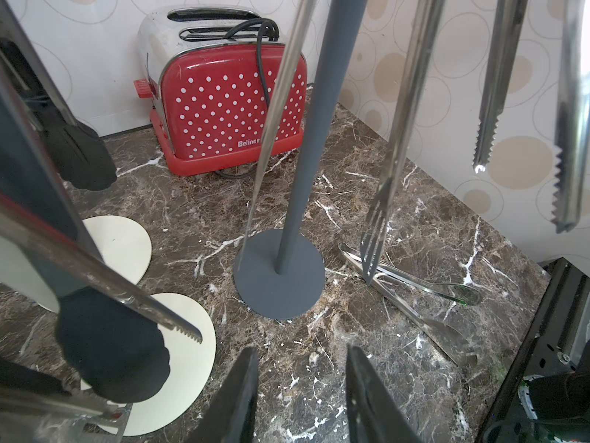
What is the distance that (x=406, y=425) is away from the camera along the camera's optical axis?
62mm

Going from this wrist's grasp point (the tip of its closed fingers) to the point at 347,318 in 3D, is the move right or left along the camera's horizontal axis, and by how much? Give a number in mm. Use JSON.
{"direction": "right", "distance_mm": 75}

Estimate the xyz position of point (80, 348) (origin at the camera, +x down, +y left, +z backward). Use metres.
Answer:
(0.048, 0.087, -0.102)

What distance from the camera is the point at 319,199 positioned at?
481 millimetres

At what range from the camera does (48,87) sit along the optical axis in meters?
0.118

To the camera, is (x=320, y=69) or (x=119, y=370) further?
(x=320, y=69)

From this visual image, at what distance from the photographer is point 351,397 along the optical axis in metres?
0.086

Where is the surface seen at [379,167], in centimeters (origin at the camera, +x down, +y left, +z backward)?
(-11.6, -19.5, -56.2)

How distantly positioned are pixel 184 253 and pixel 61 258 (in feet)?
1.049

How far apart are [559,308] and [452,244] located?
20.1 cm

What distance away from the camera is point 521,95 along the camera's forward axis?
450mm

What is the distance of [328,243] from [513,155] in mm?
427

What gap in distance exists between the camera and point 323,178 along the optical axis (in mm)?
514

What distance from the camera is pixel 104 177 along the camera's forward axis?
0.203m

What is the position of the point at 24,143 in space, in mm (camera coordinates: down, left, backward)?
(-19, 71, -67)

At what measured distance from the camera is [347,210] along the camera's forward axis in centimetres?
47.5

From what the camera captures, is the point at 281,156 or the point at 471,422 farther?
the point at 281,156

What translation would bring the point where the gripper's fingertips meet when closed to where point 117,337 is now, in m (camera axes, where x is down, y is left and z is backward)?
(-0.004, 0.078, -0.012)

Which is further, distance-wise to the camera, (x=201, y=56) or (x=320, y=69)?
(x=201, y=56)

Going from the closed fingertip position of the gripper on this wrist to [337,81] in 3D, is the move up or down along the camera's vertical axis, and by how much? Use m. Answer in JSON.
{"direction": "up", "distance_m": 0.137}

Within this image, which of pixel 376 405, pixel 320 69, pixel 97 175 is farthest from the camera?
pixel 97 175

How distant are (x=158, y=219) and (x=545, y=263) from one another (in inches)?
30.61

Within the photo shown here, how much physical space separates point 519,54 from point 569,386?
0.492 m

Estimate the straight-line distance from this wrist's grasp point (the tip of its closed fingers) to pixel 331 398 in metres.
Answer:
0.258

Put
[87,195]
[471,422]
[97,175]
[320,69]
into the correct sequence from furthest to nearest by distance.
1. [87,195]
2. [471,422]
3. [97,175]
4. [320,69]

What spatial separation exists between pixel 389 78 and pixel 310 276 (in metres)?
0.540

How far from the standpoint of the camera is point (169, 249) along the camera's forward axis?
1.232 feet
